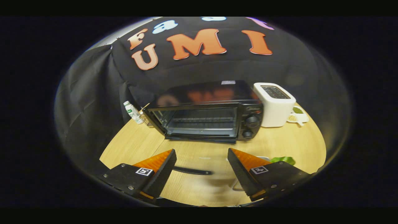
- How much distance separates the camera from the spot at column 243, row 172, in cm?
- 8.1 cm
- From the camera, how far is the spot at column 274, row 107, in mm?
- 272 mm
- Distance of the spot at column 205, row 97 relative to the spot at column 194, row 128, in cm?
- 17.7 cm
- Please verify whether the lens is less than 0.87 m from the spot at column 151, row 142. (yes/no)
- Yes
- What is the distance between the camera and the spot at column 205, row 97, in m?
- 0.284 m
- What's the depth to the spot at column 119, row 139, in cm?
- 51.8 cm
